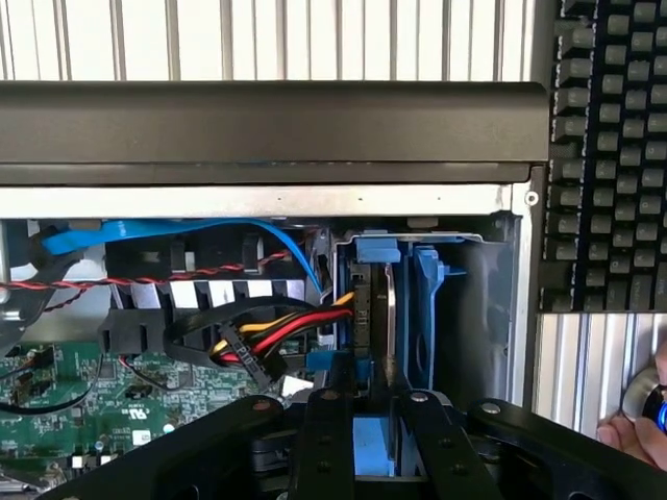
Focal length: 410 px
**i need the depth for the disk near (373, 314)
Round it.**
17 cm

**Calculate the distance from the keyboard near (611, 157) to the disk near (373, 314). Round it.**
23 cm

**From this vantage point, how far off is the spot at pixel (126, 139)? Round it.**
14 cm

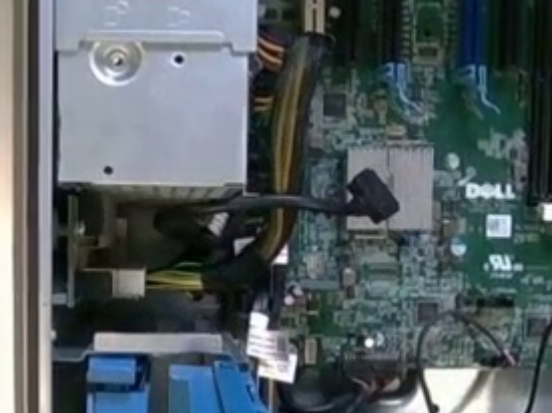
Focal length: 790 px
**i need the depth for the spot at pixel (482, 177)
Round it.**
44 cm

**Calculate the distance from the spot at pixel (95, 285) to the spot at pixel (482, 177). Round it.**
23 cm

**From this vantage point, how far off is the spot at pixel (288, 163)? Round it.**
34 cm

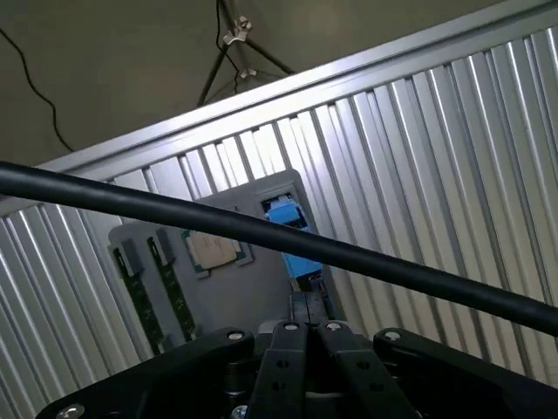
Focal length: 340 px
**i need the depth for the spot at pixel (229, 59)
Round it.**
104 cm

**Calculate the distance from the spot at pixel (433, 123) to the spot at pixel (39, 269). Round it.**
44 cm

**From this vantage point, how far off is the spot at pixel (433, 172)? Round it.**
35 cm

